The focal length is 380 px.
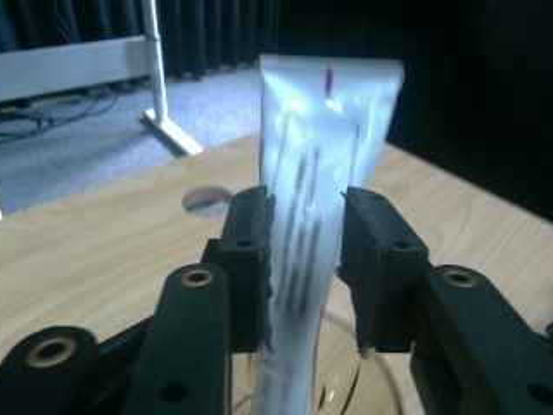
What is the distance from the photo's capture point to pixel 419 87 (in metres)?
1.212

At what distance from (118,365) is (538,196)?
125.3 cm

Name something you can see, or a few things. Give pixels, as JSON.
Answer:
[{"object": "clear glass", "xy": [355, 381]}]

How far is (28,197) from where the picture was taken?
1.310m

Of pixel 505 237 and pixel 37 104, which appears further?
pixel 37 104

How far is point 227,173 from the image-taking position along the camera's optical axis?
407 mm

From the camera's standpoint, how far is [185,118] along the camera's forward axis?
1.885 metres

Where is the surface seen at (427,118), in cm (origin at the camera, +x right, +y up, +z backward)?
(49.1, 28.9, -122.1)

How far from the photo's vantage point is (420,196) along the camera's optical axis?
1.311ft

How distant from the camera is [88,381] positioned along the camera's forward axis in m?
0.054

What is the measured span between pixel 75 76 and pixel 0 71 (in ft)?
0.779

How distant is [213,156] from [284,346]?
1.181ft

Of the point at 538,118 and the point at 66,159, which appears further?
the point at 66,159

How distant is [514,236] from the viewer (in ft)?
1.182

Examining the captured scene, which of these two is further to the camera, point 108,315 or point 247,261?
point 108,315

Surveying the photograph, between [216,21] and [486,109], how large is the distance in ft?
5.662

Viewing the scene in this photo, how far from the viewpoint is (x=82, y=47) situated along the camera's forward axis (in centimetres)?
139.2

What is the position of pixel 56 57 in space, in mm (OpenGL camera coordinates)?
(-809, 550, -1358)
